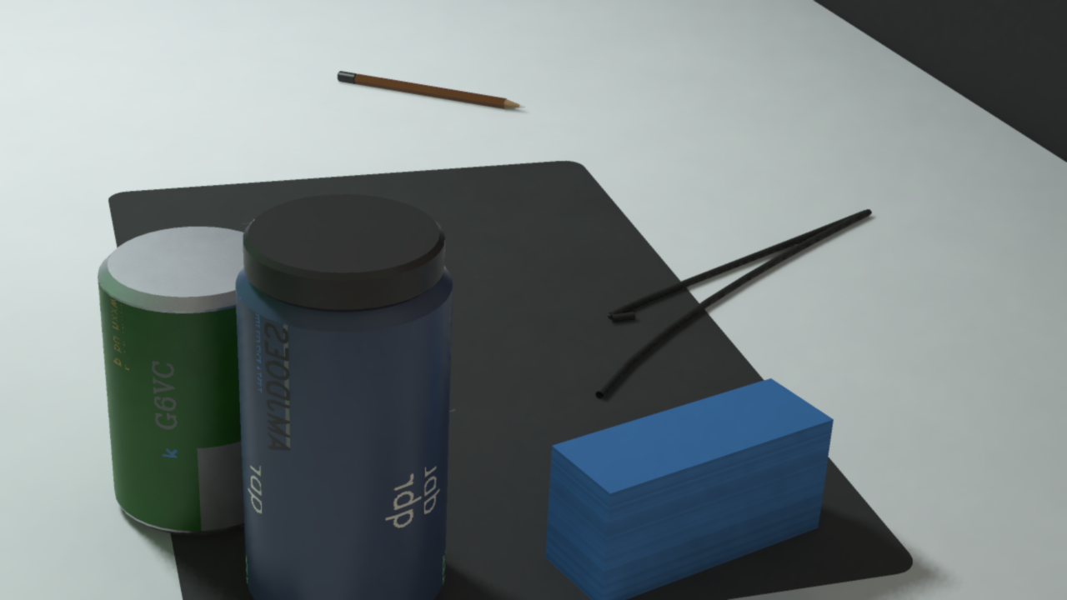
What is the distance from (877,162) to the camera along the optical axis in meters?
1.110

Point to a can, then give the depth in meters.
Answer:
(174,378), 0.658 meters

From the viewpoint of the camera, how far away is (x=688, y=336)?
0.875 meters

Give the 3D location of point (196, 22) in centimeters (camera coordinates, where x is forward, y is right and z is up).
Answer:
(131.2, -26.2, 21.6)

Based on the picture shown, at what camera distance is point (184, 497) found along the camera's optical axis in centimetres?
68.3

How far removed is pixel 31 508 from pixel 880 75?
0.777m

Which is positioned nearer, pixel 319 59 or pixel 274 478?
pixel 274 478

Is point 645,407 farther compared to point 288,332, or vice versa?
point 645,407

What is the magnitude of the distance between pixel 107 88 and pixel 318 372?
0.648 m

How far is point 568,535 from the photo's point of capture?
67.3 cm

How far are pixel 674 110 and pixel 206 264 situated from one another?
1.869ft

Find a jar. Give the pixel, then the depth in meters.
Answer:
(344, 400), 0.589 meters

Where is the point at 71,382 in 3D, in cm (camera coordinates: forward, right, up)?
(80.4, -22.0, -4.0)

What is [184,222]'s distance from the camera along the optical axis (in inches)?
38.33

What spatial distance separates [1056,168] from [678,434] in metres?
0.537

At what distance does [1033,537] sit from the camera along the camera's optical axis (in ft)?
2.372

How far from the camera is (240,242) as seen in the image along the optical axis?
2.274 feet

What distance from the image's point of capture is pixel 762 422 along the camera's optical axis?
27.27 inches

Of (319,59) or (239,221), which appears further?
(319,59)
